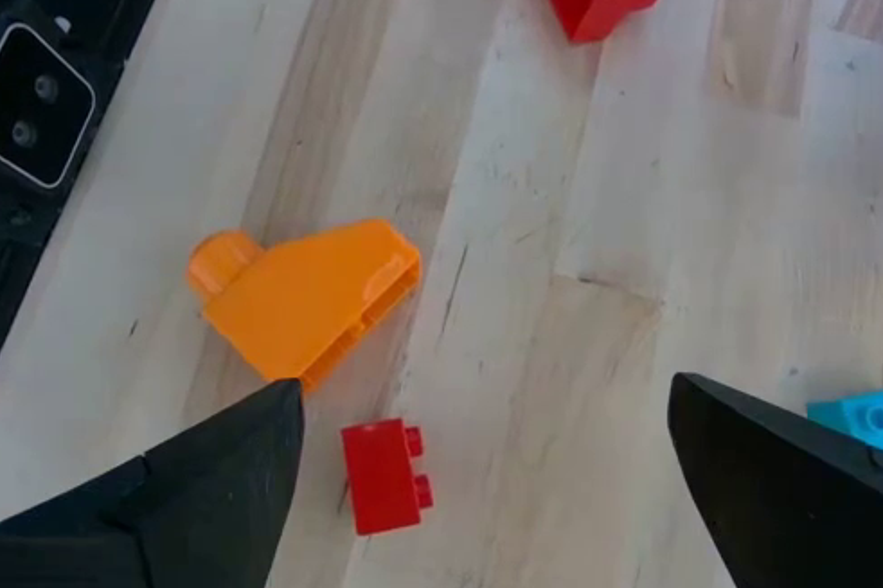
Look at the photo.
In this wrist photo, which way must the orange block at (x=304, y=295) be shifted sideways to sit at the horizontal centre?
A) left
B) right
B
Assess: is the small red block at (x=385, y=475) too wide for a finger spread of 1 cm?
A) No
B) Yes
B
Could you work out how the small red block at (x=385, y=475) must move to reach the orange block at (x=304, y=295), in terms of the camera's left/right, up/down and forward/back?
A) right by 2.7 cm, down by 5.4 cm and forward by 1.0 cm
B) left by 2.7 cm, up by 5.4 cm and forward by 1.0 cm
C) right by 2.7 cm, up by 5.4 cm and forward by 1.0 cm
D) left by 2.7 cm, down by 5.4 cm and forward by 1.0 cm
B
